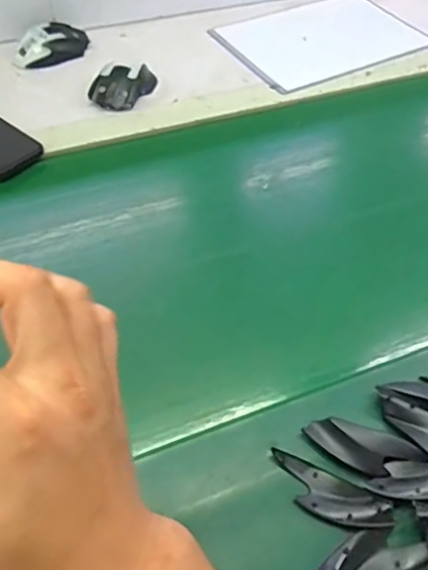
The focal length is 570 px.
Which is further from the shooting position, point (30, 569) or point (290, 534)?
point (290, 534)

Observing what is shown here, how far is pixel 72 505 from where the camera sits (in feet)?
0.748

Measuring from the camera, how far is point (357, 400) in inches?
19.81

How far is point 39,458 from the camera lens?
0.708 feet

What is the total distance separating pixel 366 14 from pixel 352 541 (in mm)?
786

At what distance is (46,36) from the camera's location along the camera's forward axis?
0.791 meters

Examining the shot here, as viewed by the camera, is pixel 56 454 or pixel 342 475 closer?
pixel 56 454

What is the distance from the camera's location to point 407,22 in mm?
870

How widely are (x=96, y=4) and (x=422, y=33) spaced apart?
512mm

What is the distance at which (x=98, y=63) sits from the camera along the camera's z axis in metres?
0.793

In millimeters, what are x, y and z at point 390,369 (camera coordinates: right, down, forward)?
(163, 77, 523)

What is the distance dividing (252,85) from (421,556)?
0.595 m

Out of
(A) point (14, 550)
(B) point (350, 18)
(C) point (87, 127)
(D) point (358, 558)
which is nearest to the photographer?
(A) point (14, 550)

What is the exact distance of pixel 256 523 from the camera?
1.479ft

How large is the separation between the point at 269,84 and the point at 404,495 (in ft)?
1.821

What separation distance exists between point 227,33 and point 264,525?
0.709m

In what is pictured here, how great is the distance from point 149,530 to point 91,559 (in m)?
0.034

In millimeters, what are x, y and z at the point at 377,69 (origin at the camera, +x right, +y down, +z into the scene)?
(244, -320, 811)

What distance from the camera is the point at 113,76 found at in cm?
73.7

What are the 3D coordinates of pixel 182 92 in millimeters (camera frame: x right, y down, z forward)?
(-43, -265, 761)

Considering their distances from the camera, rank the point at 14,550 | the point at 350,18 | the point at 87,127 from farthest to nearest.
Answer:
the point at 350,18 → the point at 87,127 → the point at 14,550

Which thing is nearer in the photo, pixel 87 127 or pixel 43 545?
pixel 43 545

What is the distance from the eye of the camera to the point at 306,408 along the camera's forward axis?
49.9 cm
